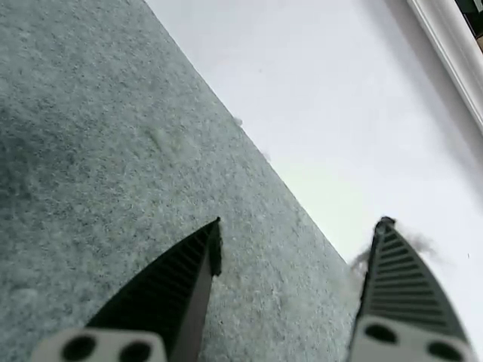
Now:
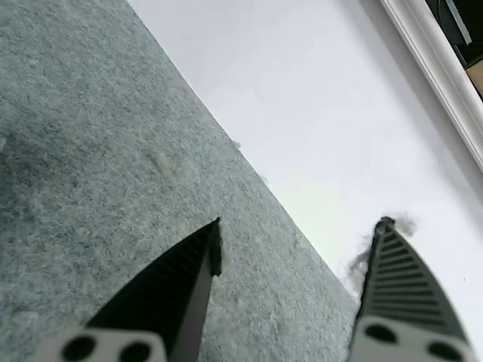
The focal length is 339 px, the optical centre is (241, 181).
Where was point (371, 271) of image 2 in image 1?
on the gripper
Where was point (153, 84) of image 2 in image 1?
[151, 59]
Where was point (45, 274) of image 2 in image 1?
[43, 252]
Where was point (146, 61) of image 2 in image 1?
[143, 35]
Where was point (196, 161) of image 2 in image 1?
[197, 139]
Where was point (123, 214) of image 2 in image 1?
[122, 191]
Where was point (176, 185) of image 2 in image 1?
[176, 163]
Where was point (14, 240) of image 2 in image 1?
[11, 218]
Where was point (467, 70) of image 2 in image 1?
[478, 39]
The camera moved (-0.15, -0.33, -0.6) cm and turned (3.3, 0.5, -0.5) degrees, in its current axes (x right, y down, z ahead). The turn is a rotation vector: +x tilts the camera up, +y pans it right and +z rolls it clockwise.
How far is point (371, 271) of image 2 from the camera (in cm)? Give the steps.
Same point in image 1: it moves with the camera, so can't triangulate
Estimated depth ≈ 9.8 cm
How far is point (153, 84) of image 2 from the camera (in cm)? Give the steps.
Same point in image 1: (151, 59)
Lens distortion: small
Without the rotation = (151, 59) rotated by (-3.3, -0.5, 0.5) degrees = (151, 80)
Disparity in y = 80 - 84 = -4 px, too small to triangulate
Estimated depth ≈ 39.5 cm
